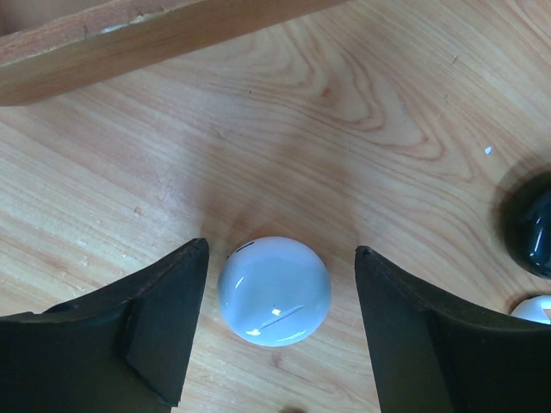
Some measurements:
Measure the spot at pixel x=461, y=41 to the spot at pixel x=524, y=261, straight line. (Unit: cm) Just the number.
9.6
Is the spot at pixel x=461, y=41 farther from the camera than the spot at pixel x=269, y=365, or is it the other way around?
spot at pixel x=269, y=365
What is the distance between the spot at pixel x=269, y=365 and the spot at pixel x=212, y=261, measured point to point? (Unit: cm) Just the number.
6.4
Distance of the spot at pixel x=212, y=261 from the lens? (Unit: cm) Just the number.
15.4
